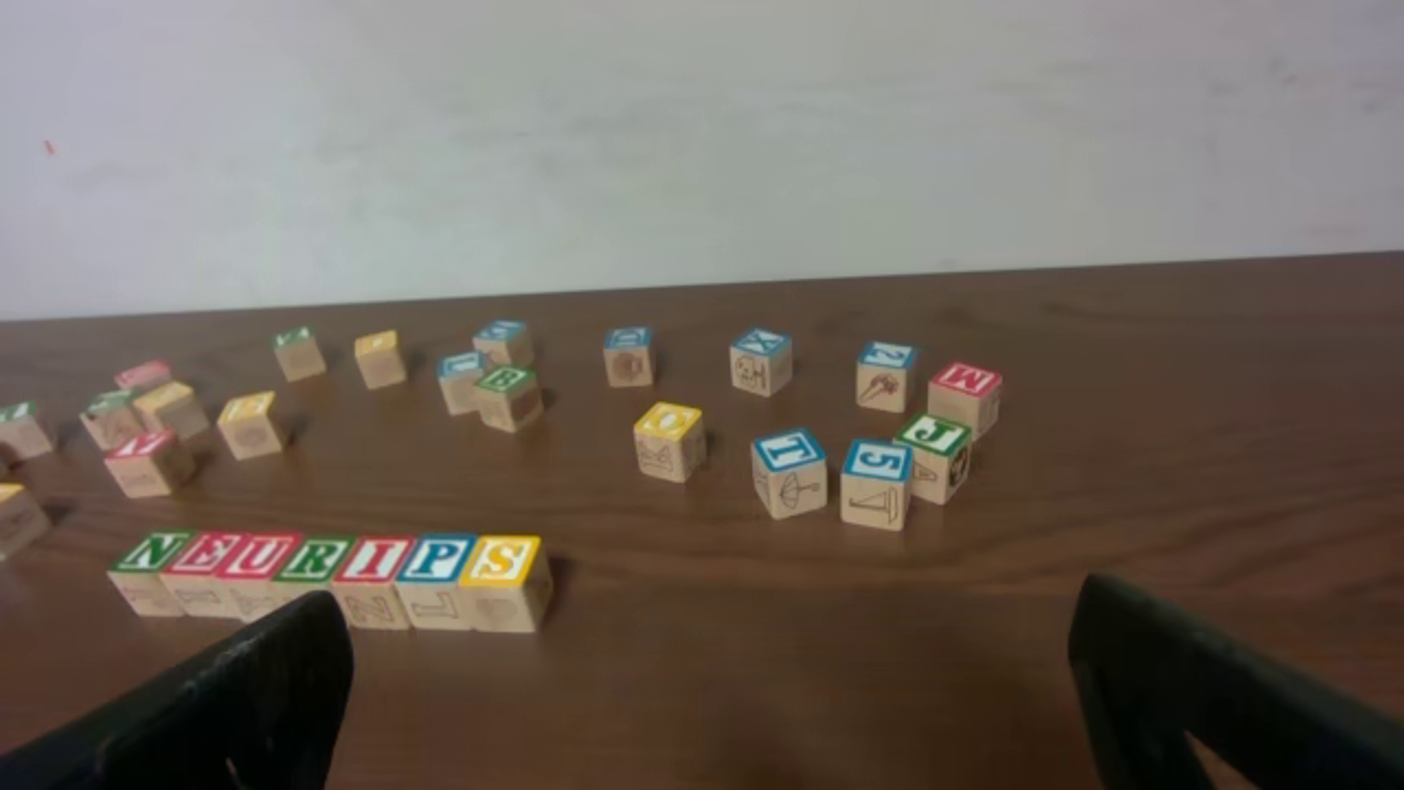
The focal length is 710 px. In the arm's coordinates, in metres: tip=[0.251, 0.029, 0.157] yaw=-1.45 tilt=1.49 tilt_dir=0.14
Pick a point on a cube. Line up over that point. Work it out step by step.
Cube: at (786, 468)
Spot straight below the gripper: below the image
Gap right in the image ≈ 0.026 m
Gap up in the image ≈ 0.221 m
Image right, in the arm's axes = (cos(yaw), sin(yaw)) = (cos(-1.45), sin(-1.45)) = (0.121, -0.993)
Image up, in the arm's axes = (-sin(yaw), cos(yaw)) = (0.993, 0.121)
Move = gap right × image right + gap up × image up = 0.026 × (0.121, -0.993) + 0.221 × (0.993, 0.121) = (0.223, 0.001) m
Target = tip + move = (0.251, 0.029) + (0.223, 0.001) = (0.474, 0.030) m
Distance to move = √(0.223² + 0.001²) = 0.223 m
Already lined up (within 0.02 m)? 0.223 ≥ 0.02, so no
